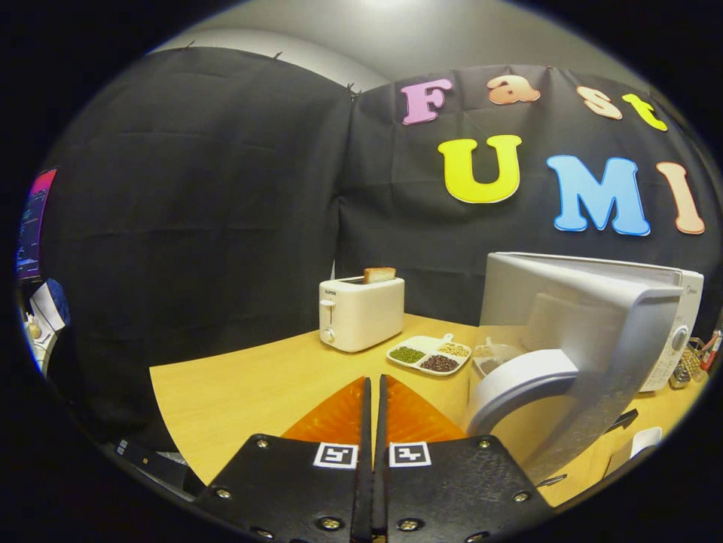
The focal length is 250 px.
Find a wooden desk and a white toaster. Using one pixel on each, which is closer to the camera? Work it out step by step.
Wooden desk: pixel (244, 392), depth ≈ 35.1 cm
White toaster: pixel (361, 311), depth ≈ 51.9 cm
Depths: 35.1 < 51.9
Answer: wooden desk
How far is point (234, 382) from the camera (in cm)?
37.8
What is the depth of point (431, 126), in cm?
82.9
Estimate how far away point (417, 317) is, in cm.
82.2
